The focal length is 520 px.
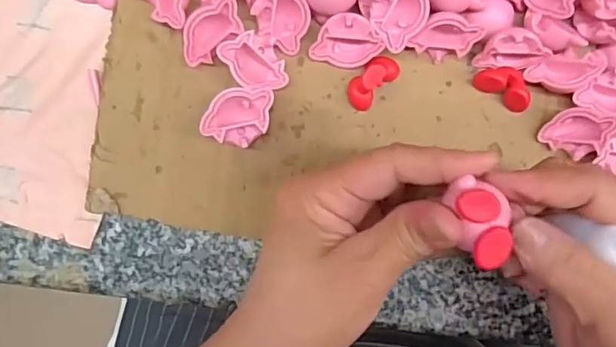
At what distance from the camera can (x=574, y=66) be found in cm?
27.1

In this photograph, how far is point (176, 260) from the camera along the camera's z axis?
0.905 ft

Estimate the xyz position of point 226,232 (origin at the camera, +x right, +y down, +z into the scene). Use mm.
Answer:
(-42, 31, 277)

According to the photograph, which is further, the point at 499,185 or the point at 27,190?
the point at 27,190

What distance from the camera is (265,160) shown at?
0.276 metres

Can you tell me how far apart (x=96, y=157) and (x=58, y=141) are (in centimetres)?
2.2

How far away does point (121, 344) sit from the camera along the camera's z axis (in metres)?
0.407

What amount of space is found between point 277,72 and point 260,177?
0.055m

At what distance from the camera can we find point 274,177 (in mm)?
277

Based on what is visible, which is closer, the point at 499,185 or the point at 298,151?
the point at 499,185

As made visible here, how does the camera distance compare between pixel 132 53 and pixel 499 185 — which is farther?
pixel 132 53

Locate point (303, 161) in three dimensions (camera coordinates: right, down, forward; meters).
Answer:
(-0.002, -0.006, 0.277)

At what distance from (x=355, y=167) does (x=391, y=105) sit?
7.6cm

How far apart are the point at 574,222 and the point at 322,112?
5.18 inches

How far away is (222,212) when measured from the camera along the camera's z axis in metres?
0.274

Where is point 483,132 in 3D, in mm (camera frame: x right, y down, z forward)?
(96, -22, 282)

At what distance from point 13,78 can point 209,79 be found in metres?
0.099

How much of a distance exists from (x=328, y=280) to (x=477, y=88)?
0.465 feet

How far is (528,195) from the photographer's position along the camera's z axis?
21.1cm

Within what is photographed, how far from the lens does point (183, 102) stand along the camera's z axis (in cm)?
27.4

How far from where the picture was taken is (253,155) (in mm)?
276
